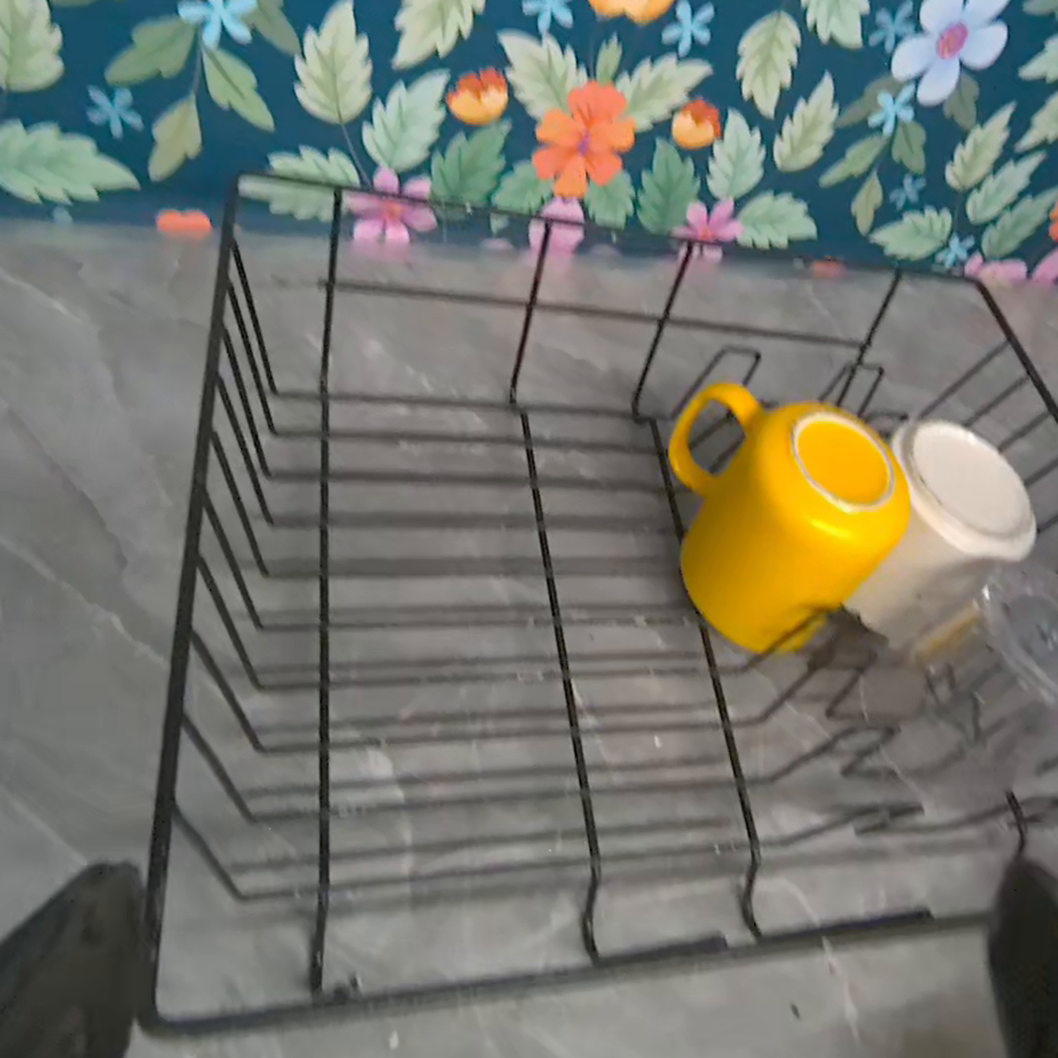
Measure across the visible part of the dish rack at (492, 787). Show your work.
Physical span ≈ 45.6 cm
Opposite edges: (643, 233), (741, 956)
Span in pixels = sqrt((741 - 643)^2 + (956 - 233)^2) = 730 px
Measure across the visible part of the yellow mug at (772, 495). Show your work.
Physical span ≈ 11.7 cm
Opposite edges: (686, 588), (849, 413)
Span in pixels = sqrt((849 - 686)^2 + (588 - 413)^2) = 239 px
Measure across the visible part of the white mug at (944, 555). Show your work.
Physical span ≈ 9.8 cm
Opposite edges: (926, 624), (977, 433)
Span in pixels = sqrt((977 - 926)^2 + (624 - 433)^2) = 198 px
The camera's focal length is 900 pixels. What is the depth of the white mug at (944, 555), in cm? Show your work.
Depth = focal length * physical span / span in pixels = 900 * 9.8 / 198 = 44.5 cm
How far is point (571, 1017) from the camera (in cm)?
35.4
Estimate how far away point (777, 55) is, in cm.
60.8
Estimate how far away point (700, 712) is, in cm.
45.2
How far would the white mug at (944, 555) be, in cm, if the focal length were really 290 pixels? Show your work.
Depth = focal length * physical span / span in pixels = 290 * 9.8 / 198 = 14.4 cm
